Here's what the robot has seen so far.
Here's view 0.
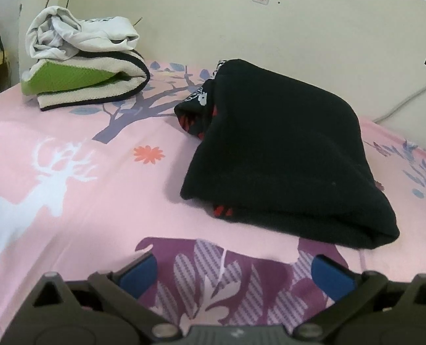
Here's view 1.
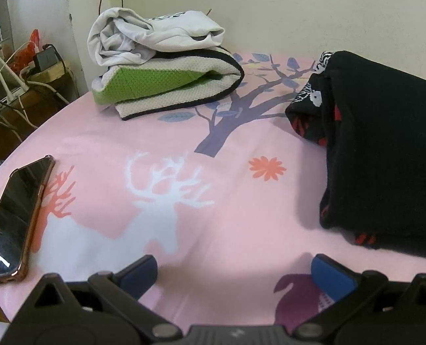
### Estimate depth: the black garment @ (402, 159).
Its depth is about 5.5 inches.

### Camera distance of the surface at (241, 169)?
I'd estimate 8.3 inches.

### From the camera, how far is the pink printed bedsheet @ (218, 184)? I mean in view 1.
That's 7.8 inches.

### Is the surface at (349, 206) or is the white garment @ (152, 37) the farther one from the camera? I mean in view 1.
The white garment @ (152, 37).

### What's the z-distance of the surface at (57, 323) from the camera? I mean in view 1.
Its depth is about 2.0 inches.

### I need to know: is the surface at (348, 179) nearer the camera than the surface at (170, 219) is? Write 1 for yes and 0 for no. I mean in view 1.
1

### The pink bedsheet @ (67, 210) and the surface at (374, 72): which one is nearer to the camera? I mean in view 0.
I'd say the pink bedsheet @ (67, 210).

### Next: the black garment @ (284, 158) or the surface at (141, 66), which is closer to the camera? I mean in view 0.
It's the black garment @ (284, 158).

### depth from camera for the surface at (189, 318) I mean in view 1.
Depth: 4.8 inches.

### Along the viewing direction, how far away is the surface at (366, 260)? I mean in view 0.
It's about 6.9 inches away.

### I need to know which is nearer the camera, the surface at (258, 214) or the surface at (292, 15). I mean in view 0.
That's the surface at (258, 214).

